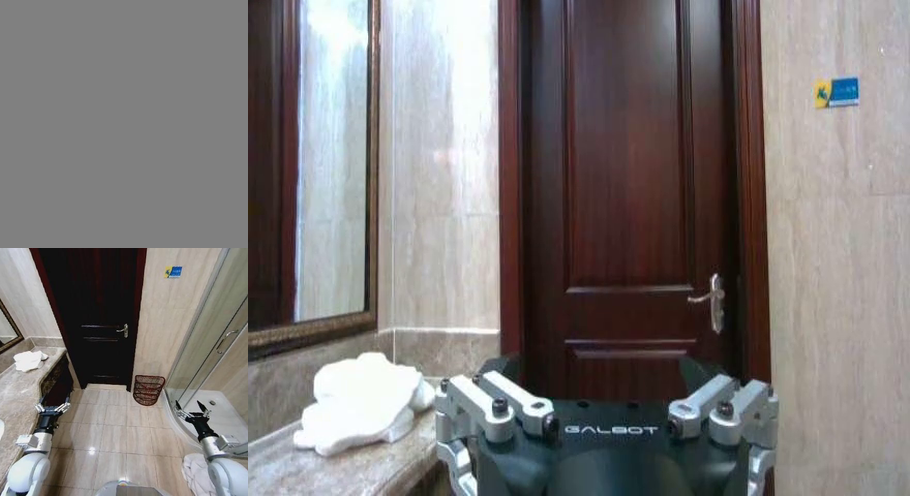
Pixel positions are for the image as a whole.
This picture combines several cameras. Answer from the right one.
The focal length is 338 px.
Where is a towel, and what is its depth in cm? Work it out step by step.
Location: (362, 401)
Opposite edges: (350, 359), (370, 443)
Size in the image = √((370 − 350)² + (443 − 359)²) = 86 px
Actual size ≈ 18.7 cm
Depth = focal length × actual size ÷ size in the image = 338 × 18.7 ÷ 86 = 73.5 cm
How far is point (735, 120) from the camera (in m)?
1.083
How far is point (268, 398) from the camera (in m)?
0.730
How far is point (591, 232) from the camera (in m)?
1.184
